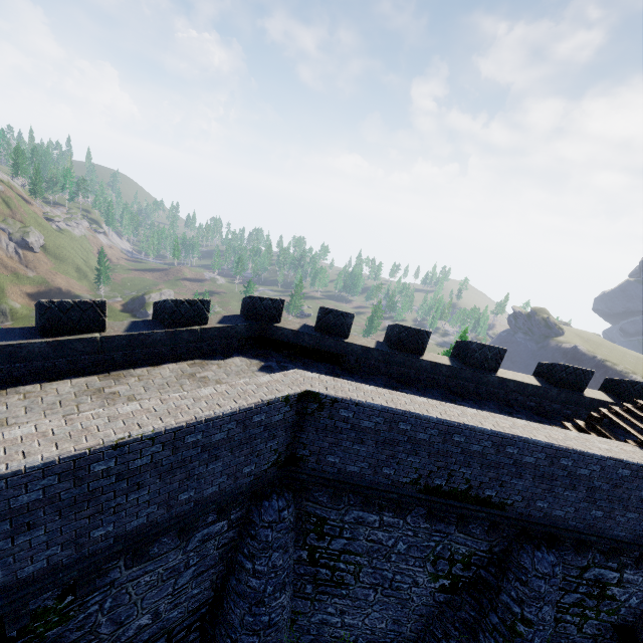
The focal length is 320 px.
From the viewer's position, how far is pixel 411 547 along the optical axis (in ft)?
34.2

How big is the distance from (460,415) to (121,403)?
870 centimetres

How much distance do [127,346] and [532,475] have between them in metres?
11.7

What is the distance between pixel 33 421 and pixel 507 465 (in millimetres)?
11351

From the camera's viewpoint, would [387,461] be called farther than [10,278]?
No

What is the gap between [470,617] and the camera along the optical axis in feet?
35.1

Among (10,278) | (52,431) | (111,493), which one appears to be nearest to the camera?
(52,431)

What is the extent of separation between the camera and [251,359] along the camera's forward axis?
37.1 feet

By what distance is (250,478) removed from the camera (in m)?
8.10

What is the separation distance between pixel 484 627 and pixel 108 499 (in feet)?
39.6

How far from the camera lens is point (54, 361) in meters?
7.89

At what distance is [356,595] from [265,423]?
7603 mm

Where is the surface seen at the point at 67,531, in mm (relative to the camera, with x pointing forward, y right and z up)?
(5395, -4257, -3532)

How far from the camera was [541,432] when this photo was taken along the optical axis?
891cm

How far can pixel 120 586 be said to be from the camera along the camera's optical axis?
285 inches

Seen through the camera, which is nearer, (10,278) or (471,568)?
(471,568)

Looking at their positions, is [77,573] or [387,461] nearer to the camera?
[77,573]

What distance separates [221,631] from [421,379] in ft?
33.5

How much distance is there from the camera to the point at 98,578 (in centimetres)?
678

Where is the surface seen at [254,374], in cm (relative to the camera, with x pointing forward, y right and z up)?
(1043, -217, -171)

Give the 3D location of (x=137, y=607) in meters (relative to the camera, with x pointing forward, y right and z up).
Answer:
(7.87, -4.51, -6.99)

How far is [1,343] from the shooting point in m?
7.12

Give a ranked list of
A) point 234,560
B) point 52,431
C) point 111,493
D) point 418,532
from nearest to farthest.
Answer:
point 52,431 < point 111,493 < point 234,560 < point 418,532
